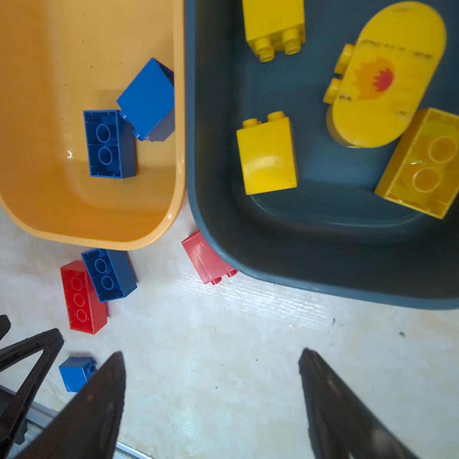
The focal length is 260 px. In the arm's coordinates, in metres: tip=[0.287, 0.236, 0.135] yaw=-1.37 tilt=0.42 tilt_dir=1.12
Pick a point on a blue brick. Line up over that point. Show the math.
Blue brick: pixel (146, 101)
Spot straight below the gripper: (260, 255)
Gap right in the image ≈ -0.075 m
Gap up in the image ≈ 0.106 m
Image right, in the arm's axes = (cos(yaw), sin(yaw)) = (cos(-1.37), sin(-1.37)) = (0.199, -0.980)
Image up, in the arm's axes = (-sin(yaw), cos(yaw)) = (0.980, 0.199)
Move = gap right × image right + gap up × image up = -0.075 × (0.199, -0.980) + 0.106 × (0.980, 0.199) = (0.089, 0.095) m
New position = tip + move = (0.287, 0.236) + (0.089, 0.095) = (0.376, 0.331) m
Length of the move = √(0.089² + 0.095²) = 0.130 m
Lined up before the move (within 0.02 m)? 0.130 ≥ 0.02, so no
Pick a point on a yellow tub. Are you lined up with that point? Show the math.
Yellow tub: pixel (54, 56)
Spot straight below the gripper: (260, 255)
Gap right in the image ≈ -0.182 m
Gap up in the image ≈ 0.151 m
Image right, in the arm's axes = (cos(yaw), sin(yaw)) = (cos(-1.37), sin(-1.37)) = (0.199, -0.980)
Image up, in the arm's axes = (-sin(yaw), cos(yaw)) = (0.980, 0.199)
Move = gap right × image right + gap up × image up = -0.182 × (0.199, -0.980) + 0.151 × (0.980, 0.199) = (0.112, 0.208) m
New position = tip + move = (0.287, 0.236) + (0.112, 0.208) = (0.399, 0.444) m
Length of the move = √(0.112² + 0.208²) = 0.236 m
Lined up (within 0.02 m)? 0.236 ≥ 0.02, so no
